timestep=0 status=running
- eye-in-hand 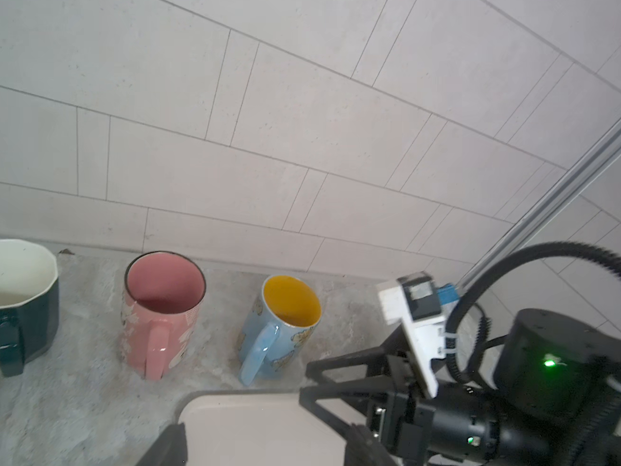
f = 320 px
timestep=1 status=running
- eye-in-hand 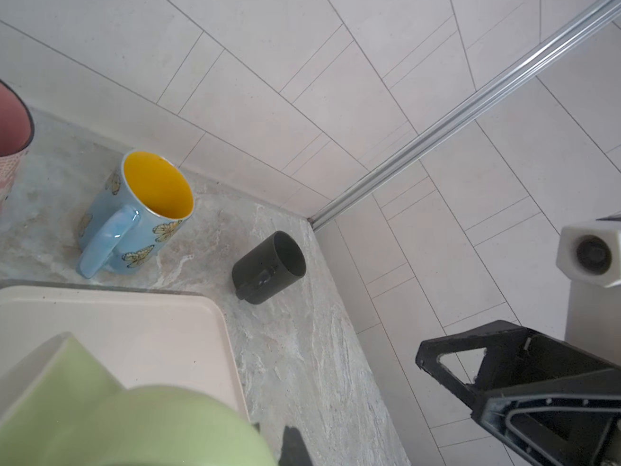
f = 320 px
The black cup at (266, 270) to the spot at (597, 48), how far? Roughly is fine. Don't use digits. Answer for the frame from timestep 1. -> seventy-five centimetres
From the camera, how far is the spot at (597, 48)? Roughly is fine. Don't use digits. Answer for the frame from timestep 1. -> seventy-one centimetres
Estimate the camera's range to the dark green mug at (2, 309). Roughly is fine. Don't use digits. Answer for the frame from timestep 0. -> twenty-three centimetres
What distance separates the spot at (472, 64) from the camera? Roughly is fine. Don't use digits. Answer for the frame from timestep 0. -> fifty-two centimetres
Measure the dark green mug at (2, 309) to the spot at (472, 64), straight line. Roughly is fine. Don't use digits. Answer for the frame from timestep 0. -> sixty-four centimetres
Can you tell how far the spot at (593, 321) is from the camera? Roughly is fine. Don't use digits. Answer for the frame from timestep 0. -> seventy centimetres
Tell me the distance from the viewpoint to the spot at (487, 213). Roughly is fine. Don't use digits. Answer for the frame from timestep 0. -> seventy-six centimetres
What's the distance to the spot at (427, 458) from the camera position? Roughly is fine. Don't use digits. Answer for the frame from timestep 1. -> seventy-two centimetres
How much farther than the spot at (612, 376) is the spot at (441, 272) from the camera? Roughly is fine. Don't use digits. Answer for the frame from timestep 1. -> sixty centimetres
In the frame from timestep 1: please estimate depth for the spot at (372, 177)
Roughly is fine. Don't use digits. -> eighty-nine centimetres
